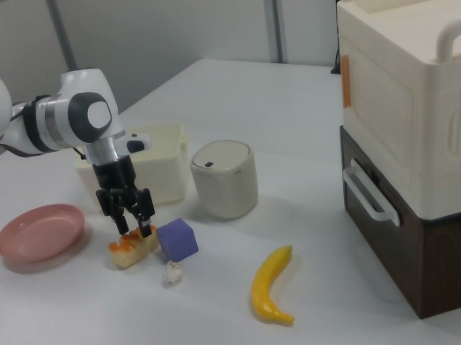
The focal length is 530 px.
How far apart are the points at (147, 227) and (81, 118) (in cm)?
27.9
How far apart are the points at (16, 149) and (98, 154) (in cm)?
14.4
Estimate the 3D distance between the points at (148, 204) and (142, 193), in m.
0.03
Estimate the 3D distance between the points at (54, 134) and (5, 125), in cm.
18.4
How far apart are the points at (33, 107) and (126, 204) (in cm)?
25.8
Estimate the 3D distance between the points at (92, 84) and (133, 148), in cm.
14.2
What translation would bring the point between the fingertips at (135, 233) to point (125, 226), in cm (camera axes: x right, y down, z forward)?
-2.8, -1.3, 2.1
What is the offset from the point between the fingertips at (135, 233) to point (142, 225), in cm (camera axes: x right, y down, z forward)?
2.4, -2.2, -4.0
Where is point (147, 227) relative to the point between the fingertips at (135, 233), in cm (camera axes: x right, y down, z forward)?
3.2, -1.6, -3.7
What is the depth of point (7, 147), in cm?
93.8
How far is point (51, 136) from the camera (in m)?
0.93
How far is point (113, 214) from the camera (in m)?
1.13
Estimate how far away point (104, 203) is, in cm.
113.2
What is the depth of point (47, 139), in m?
0.93
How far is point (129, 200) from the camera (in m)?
1.08
